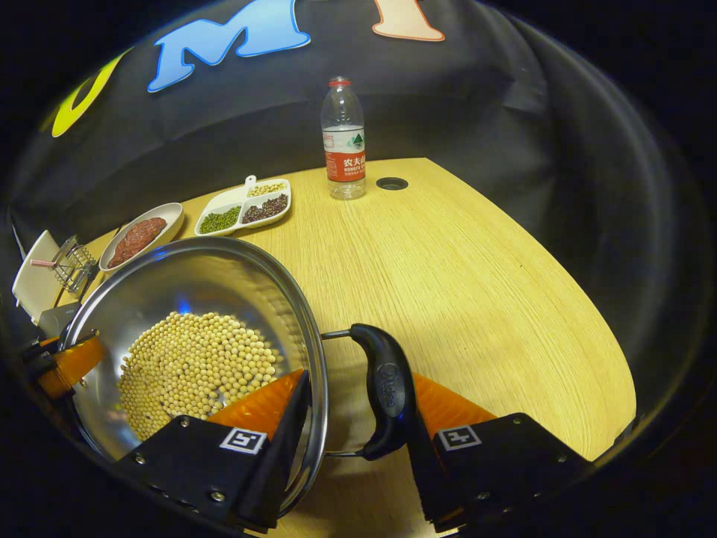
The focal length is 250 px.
Prompt: Is it the surface at (294, 400) or the surface at (278, 340) that's closer to the camera? Answer in a sentence.
Response: The surface at (294, 400) is closer to the camera.

Prompt: Work out whether the surface at (378, 94) or the surface at (515, 141) is the more distant one. Answer in a sentence.
Response: The surface at (515, 141) is the more distant one.

Prompt: What's the z-distance of the surface at (505, 355) from the camera? [centimetres] Tell me briefly.
Response: 15 centimetres from the camera.

